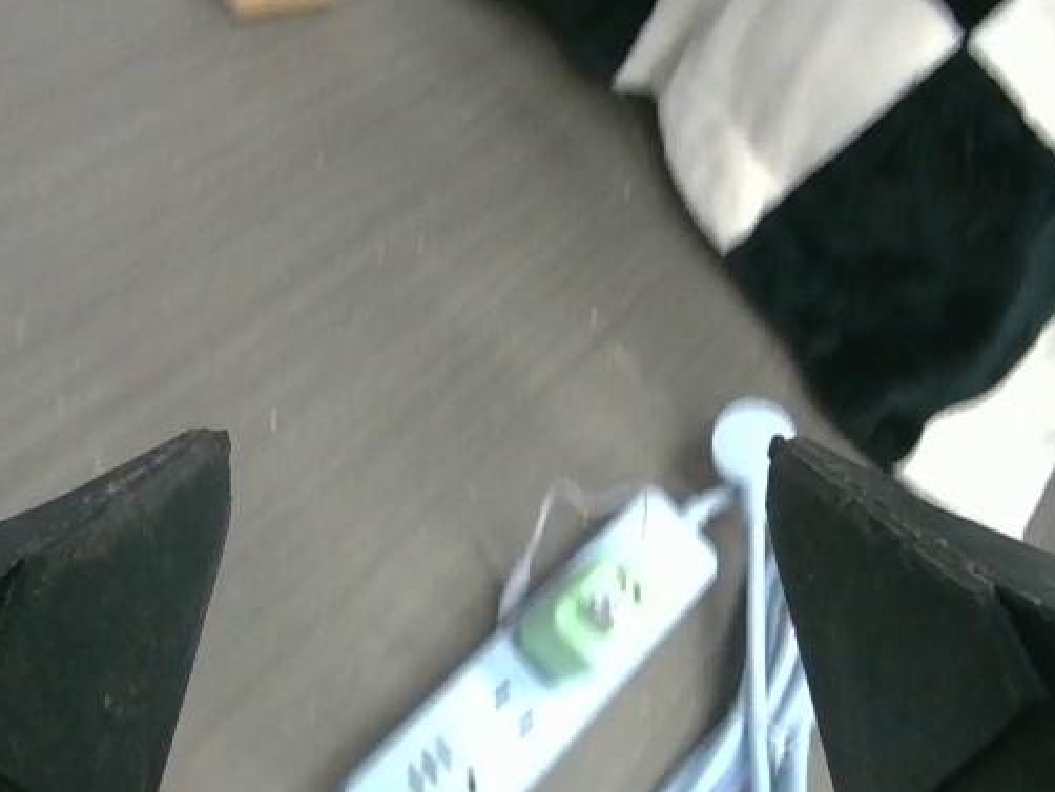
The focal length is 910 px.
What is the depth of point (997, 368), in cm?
43.9
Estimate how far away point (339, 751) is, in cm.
32.3
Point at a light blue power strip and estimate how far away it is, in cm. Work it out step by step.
Pixel: (442, 784)
Endpoints: (488, 643), (579, 734)
Span in pixels = sqrt((579 - 488)^2 + (734 - 643)^2) = 129 px
Actual span: about 4.5 cm
Distance = focal length * actual span / span in pixels = 910 * 4.5 / 129 = 31.7 cm
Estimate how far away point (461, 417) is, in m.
0.400
